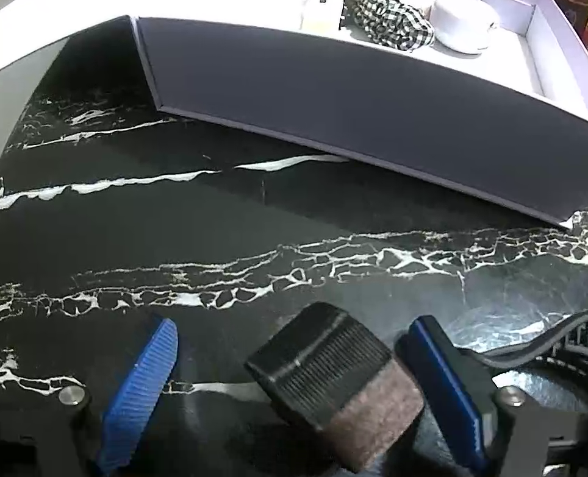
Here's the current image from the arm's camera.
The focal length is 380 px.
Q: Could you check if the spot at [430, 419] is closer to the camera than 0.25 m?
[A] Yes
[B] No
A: [A]
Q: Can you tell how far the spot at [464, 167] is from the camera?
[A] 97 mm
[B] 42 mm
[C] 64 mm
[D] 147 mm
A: [D]
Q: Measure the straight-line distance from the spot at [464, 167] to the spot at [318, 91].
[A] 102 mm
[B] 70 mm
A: [B]
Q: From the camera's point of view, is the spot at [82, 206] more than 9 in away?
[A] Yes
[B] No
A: [B]
